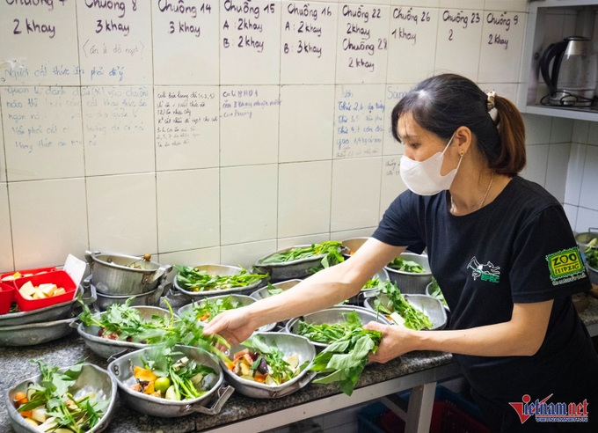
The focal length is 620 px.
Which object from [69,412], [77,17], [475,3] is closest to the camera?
[69,412]

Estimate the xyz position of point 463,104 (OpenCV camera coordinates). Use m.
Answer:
(0.43, -0.30, 1.66)

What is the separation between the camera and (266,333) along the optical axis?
198 cm

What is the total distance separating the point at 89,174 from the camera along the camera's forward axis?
223 cm

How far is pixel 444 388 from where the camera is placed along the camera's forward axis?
2.94 metres

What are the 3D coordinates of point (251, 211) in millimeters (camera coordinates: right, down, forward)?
(-195, -20, 2584)

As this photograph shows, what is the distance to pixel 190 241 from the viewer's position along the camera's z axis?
2482 millimetres

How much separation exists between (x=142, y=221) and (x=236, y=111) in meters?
0.56

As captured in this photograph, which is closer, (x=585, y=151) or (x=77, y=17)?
(x=77, y=17)

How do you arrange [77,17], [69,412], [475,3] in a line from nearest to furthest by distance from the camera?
[69,412], [77,17], [475,3]

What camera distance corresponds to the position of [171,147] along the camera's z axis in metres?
2.36

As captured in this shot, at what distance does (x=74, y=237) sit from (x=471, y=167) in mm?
1415

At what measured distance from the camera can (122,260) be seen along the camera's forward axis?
2.31 m

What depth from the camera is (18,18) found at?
202 centimetres

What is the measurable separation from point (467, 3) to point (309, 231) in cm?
129

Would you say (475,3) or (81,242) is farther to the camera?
(475,3)

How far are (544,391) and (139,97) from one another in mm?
1651

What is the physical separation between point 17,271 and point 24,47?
2.50 feet

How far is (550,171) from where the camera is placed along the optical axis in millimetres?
3365

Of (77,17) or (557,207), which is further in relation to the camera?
(77,17)

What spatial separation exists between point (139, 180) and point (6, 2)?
28.6 inches

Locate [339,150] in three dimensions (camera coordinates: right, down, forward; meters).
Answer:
(0.18, -0.29, 2.74)

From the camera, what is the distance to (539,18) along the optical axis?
3.07m
